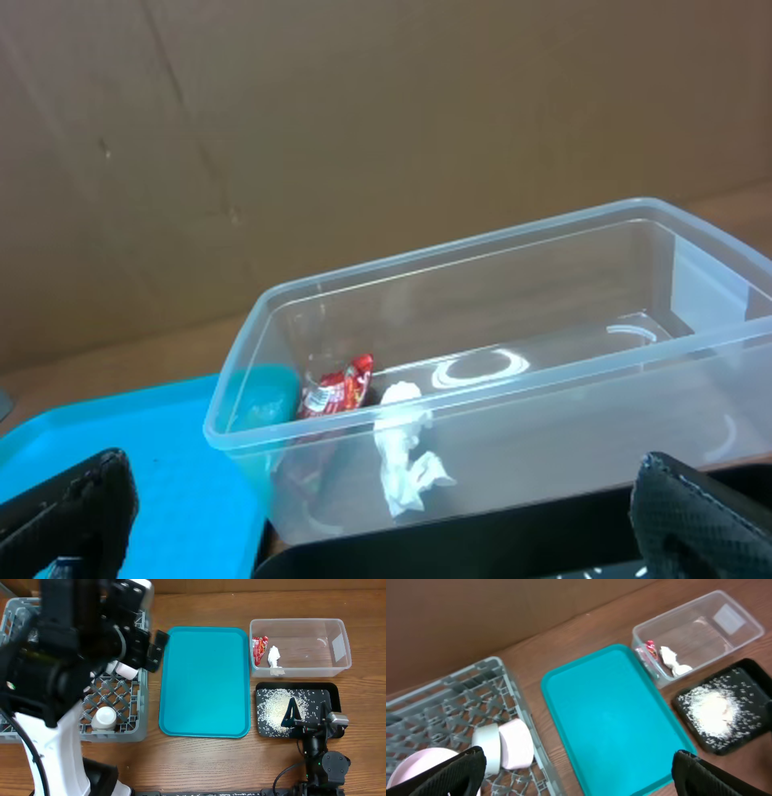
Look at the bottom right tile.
> Do we move right or left to line up with the pale bowl seen at (517,743)?
left
